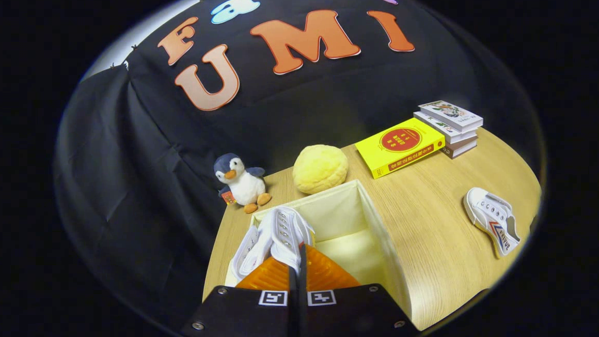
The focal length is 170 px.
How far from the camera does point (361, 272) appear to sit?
0.240m

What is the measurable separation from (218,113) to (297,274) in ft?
2.499

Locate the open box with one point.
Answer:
(374, 211)

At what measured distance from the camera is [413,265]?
0.207 meters

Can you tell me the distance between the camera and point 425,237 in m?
0.245

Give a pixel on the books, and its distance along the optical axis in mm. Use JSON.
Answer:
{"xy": [426, 136], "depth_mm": 403}

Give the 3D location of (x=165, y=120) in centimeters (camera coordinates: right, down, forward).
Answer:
(-69.7, -30.1, 64.5)

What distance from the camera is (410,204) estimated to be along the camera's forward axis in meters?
0.330

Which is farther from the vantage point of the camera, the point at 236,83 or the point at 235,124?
the point at 235,124

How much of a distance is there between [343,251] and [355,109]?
59.9 cm

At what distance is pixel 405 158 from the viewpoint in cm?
40.8

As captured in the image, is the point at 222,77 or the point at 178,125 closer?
the point at 222,77

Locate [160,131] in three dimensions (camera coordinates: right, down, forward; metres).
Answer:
(-0.754, -0.248, 0.667)

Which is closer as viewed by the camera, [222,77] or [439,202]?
[439,202]

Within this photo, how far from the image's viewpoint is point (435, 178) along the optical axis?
1.144ft

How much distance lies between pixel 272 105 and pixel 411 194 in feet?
1.992

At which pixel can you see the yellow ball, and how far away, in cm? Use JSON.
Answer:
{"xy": [320, 168], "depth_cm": 43.2}

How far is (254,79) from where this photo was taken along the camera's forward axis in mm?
562

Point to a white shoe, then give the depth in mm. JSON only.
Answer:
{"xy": [276, 237], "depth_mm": 132}

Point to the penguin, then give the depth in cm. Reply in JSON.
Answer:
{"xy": [240, 183], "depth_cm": 52.8}

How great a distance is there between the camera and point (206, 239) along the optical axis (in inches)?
31.35

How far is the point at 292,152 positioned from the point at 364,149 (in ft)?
1.158
